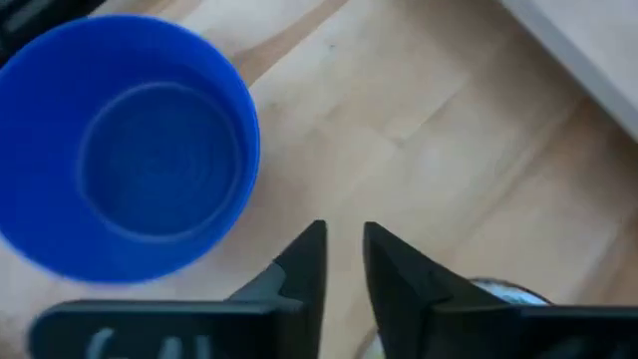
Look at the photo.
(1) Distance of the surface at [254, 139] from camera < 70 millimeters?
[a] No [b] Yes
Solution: a
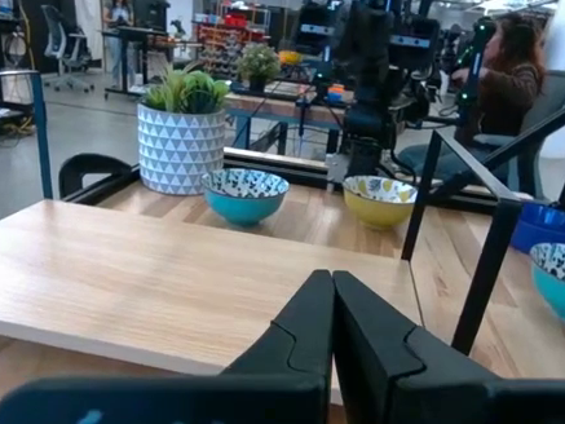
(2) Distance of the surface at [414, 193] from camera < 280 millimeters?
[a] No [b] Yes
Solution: a
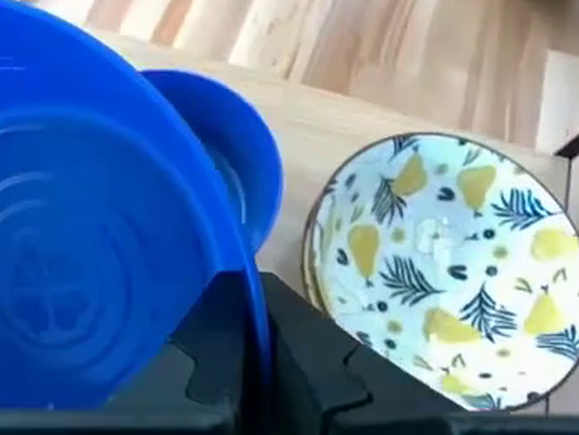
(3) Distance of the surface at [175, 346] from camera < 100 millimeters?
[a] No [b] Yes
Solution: b
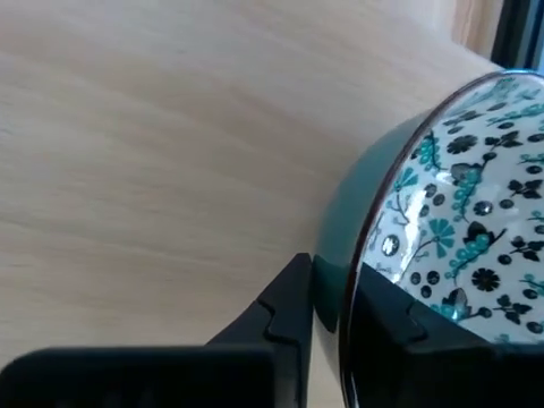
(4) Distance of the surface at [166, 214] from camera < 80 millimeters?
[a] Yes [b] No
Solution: b
